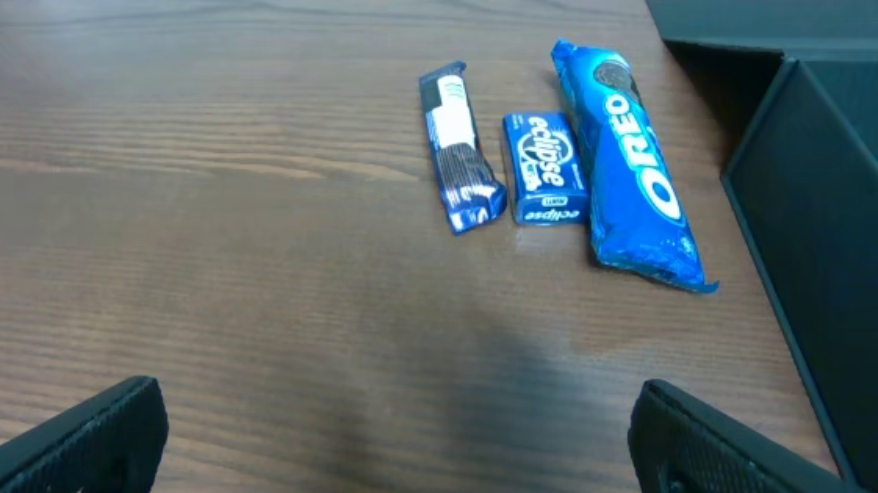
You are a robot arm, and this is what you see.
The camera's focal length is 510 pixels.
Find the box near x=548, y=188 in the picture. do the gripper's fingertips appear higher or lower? lower
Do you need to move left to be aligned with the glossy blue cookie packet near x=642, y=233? no
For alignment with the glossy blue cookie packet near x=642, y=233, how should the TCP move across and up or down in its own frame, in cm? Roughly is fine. 12 cm to the right / 3 cm down
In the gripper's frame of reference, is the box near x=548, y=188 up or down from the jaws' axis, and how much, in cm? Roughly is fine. 3 cm down
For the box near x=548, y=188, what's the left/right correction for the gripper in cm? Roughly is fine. 8 cm to the right
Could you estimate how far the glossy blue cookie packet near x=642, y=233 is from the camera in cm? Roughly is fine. 23 cm
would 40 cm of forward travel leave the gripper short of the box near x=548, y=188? no
